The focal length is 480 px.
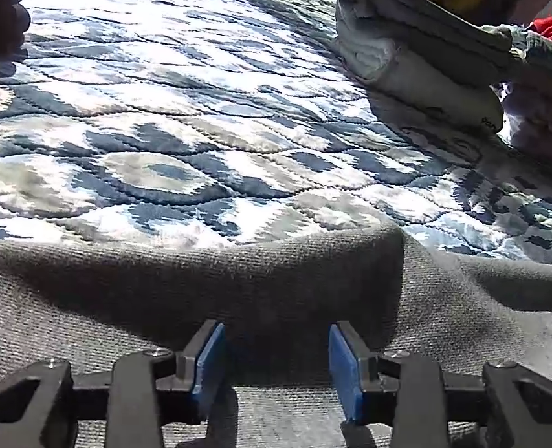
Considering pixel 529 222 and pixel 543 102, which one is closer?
pixel 529 222

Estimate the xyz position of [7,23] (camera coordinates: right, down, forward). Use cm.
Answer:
(-19.8, -14.7, 29.4)

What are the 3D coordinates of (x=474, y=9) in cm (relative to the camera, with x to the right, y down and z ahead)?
(76.2, -82.6, 161.7)

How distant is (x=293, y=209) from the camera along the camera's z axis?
0.28 metres

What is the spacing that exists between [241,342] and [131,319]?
39mm

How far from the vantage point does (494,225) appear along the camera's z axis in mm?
373

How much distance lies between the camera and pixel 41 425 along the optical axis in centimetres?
6.8

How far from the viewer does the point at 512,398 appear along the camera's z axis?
0.256 ft

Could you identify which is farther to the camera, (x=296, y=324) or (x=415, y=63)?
(x=415, y=63)

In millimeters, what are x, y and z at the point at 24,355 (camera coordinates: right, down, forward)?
(-76, 40, 129)

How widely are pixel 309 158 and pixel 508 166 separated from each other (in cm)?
30.5

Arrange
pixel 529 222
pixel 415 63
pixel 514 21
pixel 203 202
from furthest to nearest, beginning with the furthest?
pixel 514 21 > pixel 415 63 > pixel 529 222 > pixel 203 202

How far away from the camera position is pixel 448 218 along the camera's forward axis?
0.34 m

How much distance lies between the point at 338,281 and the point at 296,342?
0.096 feet

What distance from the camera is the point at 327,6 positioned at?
36.93 inches

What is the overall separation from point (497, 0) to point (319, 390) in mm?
1833

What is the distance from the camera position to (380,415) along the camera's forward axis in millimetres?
99

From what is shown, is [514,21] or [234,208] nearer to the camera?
[234,208]

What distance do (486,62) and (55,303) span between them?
0.55 m

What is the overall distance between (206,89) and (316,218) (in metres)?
0.15

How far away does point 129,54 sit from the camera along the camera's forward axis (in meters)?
0.37

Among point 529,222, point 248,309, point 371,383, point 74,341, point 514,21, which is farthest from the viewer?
point 514,21

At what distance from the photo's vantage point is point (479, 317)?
8.35 inches
